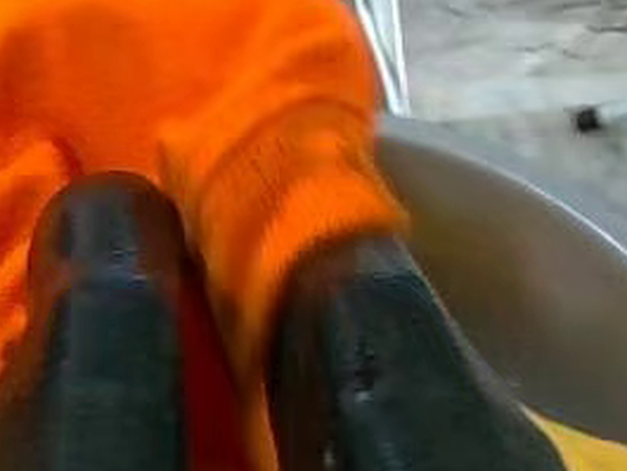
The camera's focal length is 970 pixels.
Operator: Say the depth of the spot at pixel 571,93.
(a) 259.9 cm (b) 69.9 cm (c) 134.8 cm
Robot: (c)
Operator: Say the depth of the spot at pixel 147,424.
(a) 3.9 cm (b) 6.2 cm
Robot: (b)
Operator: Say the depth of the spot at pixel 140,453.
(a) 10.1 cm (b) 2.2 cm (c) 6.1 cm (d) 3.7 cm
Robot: (c)
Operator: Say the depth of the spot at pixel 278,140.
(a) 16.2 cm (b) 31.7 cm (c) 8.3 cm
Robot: (c)
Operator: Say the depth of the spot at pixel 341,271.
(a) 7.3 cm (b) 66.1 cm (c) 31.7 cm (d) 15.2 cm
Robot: (a)
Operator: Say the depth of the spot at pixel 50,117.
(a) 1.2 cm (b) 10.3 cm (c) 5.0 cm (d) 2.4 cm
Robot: (b)
